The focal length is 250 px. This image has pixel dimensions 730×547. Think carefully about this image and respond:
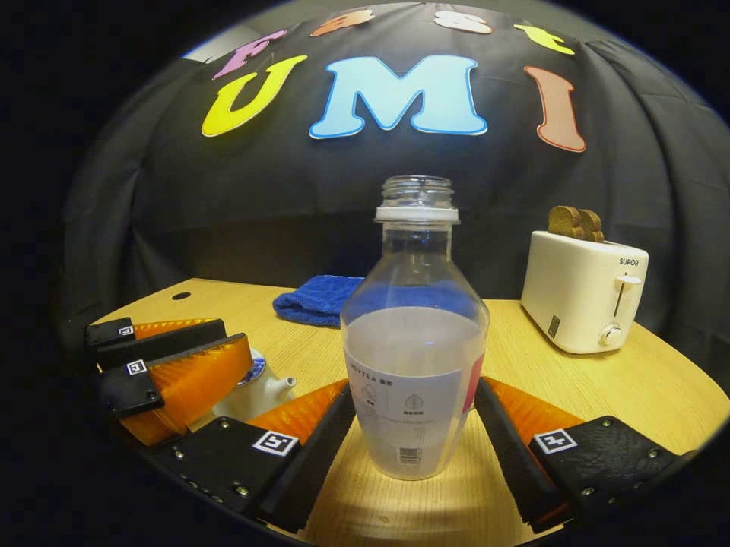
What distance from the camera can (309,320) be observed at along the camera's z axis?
13.77 inches

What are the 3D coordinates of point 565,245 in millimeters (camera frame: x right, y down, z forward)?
(234, -41, 213)

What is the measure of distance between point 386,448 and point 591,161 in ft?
2.110

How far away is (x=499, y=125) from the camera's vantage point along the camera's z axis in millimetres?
332

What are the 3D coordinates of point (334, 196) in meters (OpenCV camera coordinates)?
(-0.064, -0.165, 0.439)

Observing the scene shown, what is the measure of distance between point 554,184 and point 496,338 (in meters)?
0.365

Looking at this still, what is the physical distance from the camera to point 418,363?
7.7 cm

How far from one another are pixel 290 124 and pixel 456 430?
60.8 cm

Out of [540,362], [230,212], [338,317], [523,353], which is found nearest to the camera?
[540,362]

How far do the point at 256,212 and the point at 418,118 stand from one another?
400 millimetres

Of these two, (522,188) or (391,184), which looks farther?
(522,188)

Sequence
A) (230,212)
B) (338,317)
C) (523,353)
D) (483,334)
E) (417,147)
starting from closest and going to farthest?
(483,334)
(523,353)
(338,317)
(417,147)
(230,212)

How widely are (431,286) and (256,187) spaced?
1.718ft

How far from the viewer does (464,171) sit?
37.4cm

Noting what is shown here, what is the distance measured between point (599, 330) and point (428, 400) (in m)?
0.251

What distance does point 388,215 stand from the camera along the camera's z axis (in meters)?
0.089

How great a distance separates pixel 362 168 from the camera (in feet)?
1.353

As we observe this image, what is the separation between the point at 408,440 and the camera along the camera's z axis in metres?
0.086

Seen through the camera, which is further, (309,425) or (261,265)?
(261,265)

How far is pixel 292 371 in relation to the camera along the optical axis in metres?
0.237

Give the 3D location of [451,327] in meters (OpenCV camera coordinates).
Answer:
(0.030, 0.022, 0.079)

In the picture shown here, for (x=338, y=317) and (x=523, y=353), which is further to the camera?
(x=338, y=317)

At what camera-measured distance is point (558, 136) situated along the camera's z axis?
0.990 ft
